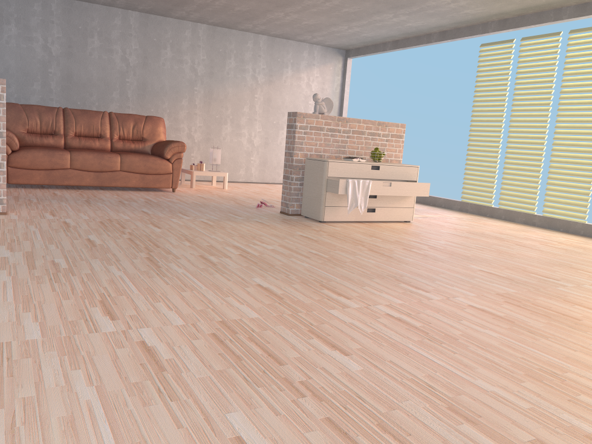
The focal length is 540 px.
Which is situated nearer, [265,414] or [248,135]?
[265,414]

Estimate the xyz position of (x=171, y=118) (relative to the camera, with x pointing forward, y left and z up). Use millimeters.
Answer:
(8430, 1953, 1626)

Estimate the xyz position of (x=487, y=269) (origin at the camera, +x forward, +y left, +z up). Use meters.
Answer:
(3.65, -1.31, -0.32)

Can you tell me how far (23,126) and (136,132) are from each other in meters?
1.35

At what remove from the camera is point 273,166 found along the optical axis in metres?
9.42

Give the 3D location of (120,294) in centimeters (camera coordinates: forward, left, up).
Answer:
(246, 81, -33)

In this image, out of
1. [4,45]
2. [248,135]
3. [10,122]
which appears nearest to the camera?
[10,122]

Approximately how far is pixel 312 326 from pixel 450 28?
6.35 m

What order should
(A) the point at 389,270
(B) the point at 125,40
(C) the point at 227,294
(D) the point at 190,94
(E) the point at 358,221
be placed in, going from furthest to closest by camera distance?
(D) the point at 190,94
(B) the point at 125,40
(E) the point at 358,221
(A) the point at 389,270
(C) the point at 227,294

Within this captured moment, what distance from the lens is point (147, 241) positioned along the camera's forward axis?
3.71m

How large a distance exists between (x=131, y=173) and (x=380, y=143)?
303 cm

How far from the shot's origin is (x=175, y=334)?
2028 mm

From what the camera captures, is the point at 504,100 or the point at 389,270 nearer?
the point at 389,270

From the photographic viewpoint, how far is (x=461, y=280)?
327 cm

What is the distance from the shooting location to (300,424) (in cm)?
144

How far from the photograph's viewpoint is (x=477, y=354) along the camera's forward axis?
2.06 m

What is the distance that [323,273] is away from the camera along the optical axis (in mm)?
3178

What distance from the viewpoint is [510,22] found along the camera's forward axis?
6.59 metres

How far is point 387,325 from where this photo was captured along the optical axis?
2.32m

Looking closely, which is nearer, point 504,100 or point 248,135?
point 504,100

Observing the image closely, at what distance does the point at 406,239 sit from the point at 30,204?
3.43m

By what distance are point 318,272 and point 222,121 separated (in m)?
6.13

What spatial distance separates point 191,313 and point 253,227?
2.39 metres
